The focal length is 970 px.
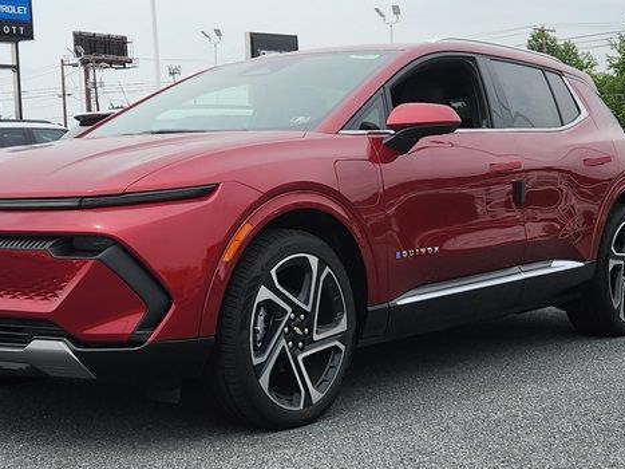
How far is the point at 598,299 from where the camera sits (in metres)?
5.54

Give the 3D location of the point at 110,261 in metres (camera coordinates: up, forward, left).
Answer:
(-0.09, 3.20, 0.67)

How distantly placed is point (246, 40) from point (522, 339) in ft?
92.8

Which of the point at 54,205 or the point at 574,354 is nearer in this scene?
the point at 54,205

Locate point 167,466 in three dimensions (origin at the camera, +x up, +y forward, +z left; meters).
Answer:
(-0.78, 3.25, 0.49)

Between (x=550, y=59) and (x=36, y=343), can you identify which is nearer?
(x=36, y=343)

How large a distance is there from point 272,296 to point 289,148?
61cm

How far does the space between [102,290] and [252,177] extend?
715 millimetres

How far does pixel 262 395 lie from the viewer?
3.53 m

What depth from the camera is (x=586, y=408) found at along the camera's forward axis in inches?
159

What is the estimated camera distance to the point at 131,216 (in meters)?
3.25

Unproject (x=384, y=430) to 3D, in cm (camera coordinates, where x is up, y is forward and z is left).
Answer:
(-74, 370, -27)

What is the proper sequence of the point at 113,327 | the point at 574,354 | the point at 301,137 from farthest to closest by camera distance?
the point at 574,354 → the point at 301,137 → the point at 113,327

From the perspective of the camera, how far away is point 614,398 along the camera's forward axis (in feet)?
13.8

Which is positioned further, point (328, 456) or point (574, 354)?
point (574, 354)

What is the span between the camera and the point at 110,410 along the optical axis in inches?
156

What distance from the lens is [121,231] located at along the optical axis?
3.21m

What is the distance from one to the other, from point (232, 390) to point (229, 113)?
57.7 inches

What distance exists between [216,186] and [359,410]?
3.85ft

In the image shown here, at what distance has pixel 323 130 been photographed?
13.3 ft

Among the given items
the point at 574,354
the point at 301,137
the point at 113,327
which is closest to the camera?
the point at 113,327

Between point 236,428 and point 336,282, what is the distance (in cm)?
69

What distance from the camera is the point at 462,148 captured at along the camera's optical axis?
455 cm
